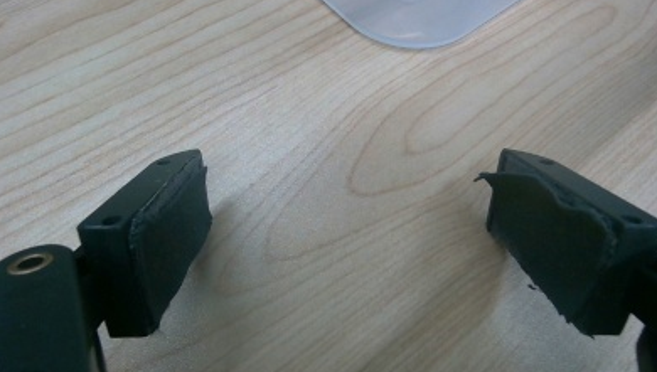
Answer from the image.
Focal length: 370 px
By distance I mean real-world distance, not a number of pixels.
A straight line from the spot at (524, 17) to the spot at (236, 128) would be 11.3 cm long.
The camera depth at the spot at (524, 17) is 13.6 cm.
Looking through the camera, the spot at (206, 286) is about 9.5 cm away.
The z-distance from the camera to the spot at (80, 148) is 11.1 cm.
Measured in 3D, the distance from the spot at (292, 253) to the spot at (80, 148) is 7.4 cm.
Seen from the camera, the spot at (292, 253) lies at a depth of 9.9 cm.
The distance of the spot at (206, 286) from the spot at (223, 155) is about 3.9 cm.
